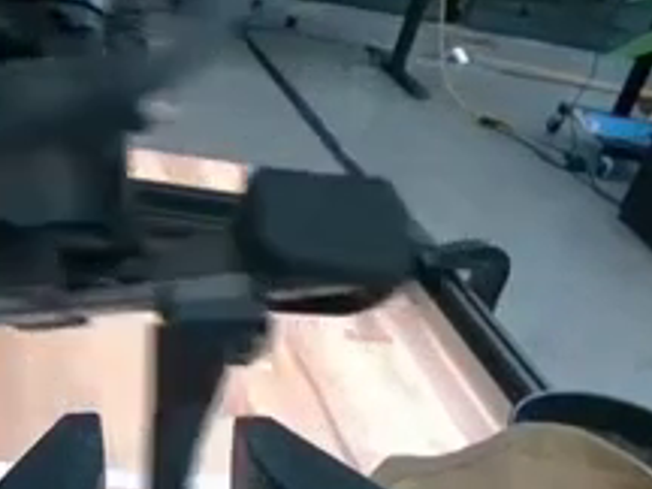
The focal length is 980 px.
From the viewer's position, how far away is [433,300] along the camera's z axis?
776 millimetres

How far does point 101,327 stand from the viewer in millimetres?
591

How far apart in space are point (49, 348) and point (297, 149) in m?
3.18

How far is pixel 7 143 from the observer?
0.648ft

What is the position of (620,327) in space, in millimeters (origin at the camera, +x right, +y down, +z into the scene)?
(839, 250, 3151)

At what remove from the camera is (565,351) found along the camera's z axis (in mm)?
2883

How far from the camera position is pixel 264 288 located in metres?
0.24

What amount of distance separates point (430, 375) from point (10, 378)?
28.2 centimetres

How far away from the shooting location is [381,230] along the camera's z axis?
240 millimetres

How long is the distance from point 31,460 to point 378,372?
572mm

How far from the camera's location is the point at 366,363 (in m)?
0.66

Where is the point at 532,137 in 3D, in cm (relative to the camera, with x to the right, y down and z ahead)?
(90.1, -48.2, 482.4)

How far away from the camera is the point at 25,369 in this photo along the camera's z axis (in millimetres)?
527

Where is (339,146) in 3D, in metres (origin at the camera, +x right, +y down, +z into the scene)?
(0.034, -0.375, 3.913)

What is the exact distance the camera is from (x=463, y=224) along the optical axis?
356.5cm
